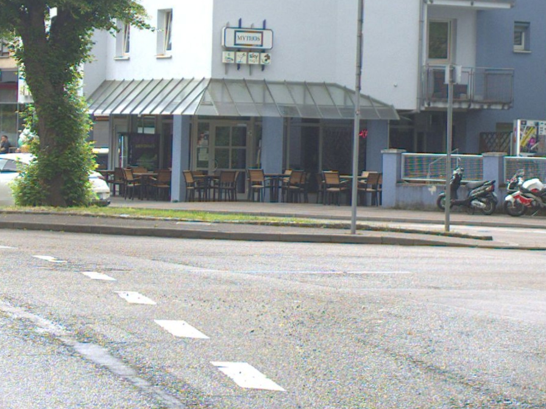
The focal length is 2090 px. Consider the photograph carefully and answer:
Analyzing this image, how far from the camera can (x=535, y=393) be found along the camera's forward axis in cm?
1287

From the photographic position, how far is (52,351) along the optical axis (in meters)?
14.2

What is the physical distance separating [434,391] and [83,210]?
79.3ft

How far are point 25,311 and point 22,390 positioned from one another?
5.45m

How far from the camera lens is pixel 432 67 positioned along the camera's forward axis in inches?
2304

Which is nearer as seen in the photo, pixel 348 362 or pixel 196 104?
pixel 348 362

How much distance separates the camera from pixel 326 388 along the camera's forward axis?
12.6 m

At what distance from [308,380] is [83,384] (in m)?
1.48

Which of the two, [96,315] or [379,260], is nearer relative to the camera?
[96,315]

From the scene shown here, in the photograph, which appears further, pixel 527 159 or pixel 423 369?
pixel 527 159

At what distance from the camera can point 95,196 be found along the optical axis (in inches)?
1530

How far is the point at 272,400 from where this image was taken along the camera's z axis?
39.2 ft

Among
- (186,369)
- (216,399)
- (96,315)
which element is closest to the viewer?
(216,399)

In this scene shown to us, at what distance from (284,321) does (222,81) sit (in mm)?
39489

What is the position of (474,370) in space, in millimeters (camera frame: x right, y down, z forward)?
(1351, 1112, 14136)

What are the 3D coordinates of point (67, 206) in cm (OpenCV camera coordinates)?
(-380, 3, 3860)

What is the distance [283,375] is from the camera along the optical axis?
13.2 m

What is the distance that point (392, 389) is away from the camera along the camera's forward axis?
1281cm

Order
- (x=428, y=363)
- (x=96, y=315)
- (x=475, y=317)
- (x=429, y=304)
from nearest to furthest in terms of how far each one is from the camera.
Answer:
(x=428, y=363), (x=96, y=315), (x=475, y=317), (x=429, y=304)

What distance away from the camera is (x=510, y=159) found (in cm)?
5054

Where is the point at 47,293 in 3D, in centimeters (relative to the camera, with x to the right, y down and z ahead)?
(-210, 82, 1939)

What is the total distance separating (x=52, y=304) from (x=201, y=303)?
1.43 metres

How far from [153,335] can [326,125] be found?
44925 mm
